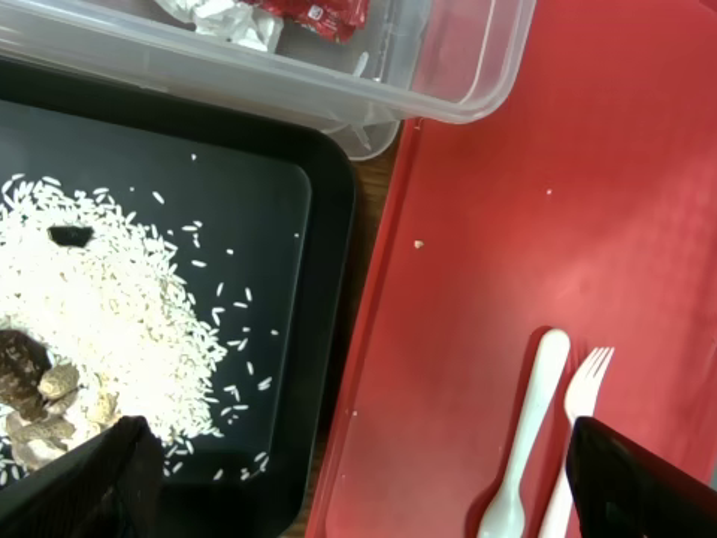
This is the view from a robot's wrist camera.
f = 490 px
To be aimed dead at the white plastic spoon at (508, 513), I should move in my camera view down.
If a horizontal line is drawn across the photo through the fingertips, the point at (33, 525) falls below it.
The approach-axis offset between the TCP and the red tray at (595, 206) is 21 centimetres.
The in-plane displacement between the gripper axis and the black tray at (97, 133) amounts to 11 centimetres to the left and 3 centimetres up.
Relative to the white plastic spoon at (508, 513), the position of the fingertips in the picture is higher.
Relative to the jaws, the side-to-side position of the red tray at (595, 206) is 14 centimetres to the right.
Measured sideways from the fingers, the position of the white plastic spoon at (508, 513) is 9 centimetres to the right.
